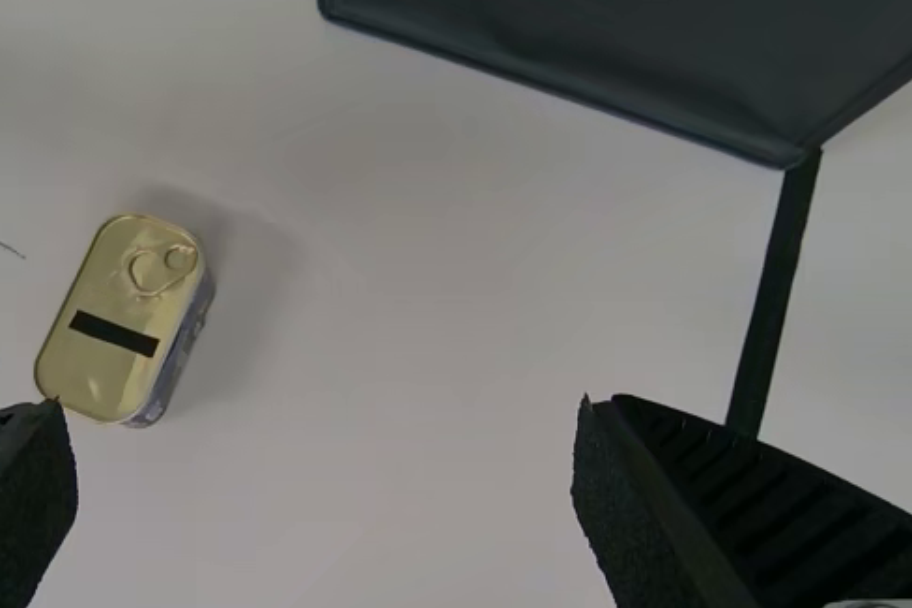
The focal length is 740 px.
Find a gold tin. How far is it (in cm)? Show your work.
Position in the image: (133, 315)
Edge pixels: (87, 416), (171, 224)
Apparent span = sqrt((171 - 87)^2 + (416 - 224)^2) = 210 px
Real span ≈ 10.0 cm
Depth = focal length * real span / apparent span = 740 * 10.0 / 210 = 35.2 cm
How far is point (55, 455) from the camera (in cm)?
10.9
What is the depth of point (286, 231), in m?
0.407
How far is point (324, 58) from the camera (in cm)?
42.7
